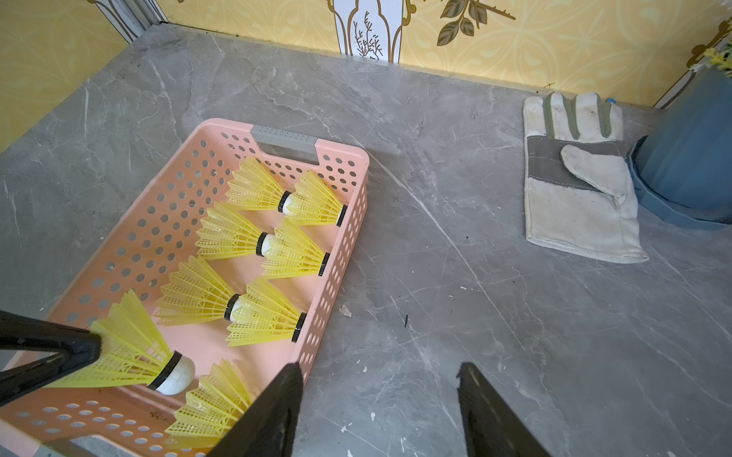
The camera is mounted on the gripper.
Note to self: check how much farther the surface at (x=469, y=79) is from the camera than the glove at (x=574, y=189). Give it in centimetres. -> 11.7
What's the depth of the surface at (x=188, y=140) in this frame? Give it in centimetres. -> 29.0
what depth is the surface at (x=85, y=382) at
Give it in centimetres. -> 15.4
